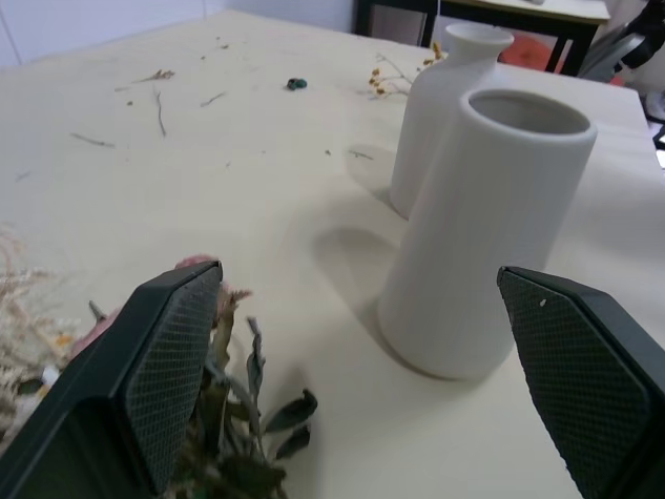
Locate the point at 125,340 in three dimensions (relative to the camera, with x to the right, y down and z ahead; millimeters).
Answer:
(-32, 14, 65)

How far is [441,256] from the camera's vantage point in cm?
19.2

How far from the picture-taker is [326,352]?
0.23 meters

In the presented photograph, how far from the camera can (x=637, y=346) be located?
64mm

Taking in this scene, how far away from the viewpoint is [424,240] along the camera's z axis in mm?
199

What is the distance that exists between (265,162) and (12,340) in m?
0.25

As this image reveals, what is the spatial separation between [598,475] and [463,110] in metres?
0.14

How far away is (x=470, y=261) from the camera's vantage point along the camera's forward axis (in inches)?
7.32

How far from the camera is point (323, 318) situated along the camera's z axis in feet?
0.81

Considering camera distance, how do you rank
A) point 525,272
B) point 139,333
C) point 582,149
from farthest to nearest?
point 582,149
point 525,272
point 139,333

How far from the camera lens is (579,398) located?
0.07 meters

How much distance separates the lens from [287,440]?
0.19m

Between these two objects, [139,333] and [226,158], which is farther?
[226,158]

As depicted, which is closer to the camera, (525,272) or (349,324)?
(525,272)

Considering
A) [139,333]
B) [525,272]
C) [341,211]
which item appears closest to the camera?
[139,333]

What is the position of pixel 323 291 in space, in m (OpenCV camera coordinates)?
(-0.006, 0.027, 0.266)

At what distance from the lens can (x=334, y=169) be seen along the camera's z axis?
39.7 cm

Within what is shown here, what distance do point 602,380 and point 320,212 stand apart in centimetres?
28.4

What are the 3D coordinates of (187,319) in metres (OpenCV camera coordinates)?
(-0.028, 0.014, 0.079)

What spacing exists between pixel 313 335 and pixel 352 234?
0.343 feet

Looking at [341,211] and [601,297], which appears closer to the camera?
[601,297]

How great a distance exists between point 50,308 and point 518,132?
0.27 metres

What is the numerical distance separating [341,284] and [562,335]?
200 mm
